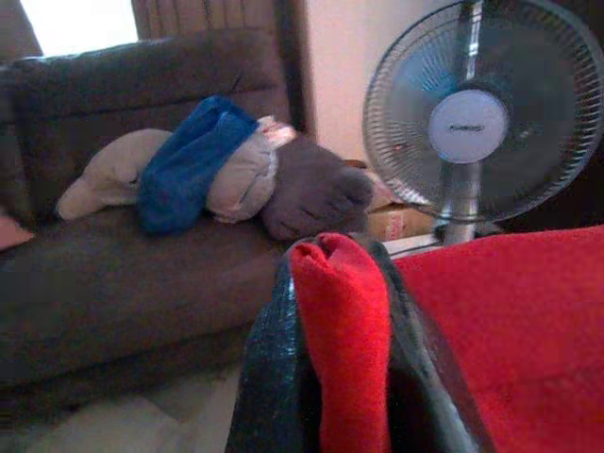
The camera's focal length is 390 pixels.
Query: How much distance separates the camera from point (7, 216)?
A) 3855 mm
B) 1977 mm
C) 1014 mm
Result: C)
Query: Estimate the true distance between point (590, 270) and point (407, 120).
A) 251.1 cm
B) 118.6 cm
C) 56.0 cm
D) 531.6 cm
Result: C)
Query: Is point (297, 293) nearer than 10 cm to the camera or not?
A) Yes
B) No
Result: A)
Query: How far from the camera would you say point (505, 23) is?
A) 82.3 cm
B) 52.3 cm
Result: B)
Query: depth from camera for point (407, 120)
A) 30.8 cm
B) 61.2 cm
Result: B)
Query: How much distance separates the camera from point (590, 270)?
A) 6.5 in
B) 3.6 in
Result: B)
